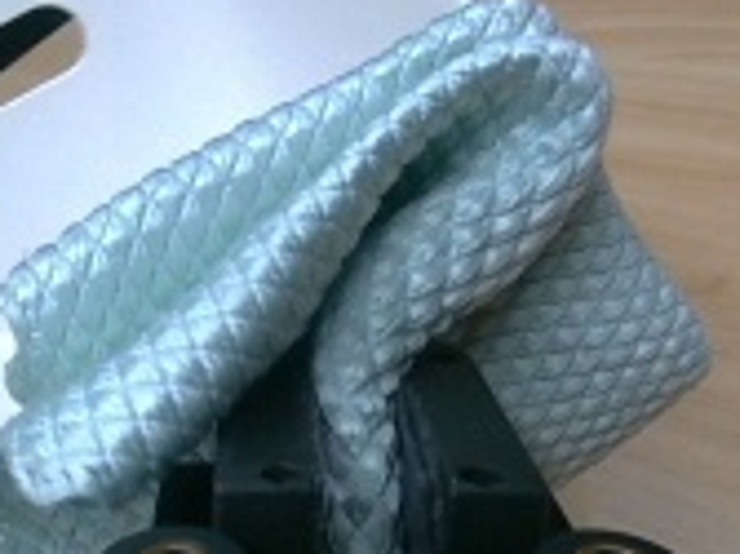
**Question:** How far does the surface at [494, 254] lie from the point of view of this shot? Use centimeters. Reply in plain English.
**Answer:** It's 9.9 cm away.

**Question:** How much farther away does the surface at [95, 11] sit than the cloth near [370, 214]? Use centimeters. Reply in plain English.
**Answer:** My estimate is 23.9 cm.

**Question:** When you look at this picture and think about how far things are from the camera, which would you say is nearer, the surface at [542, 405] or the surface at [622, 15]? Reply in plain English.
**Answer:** Looks like the surface at [542, 405].

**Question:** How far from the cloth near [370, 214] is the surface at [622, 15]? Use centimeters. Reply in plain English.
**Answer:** Somewhere around 35.8 cm.

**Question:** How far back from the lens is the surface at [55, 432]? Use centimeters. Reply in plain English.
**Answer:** Roughly 8.7 cm.

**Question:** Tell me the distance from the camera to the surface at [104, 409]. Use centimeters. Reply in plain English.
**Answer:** Estimated at 8.6 cm.

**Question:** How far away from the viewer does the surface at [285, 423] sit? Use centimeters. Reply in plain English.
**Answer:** Maybe 8.6 cm.

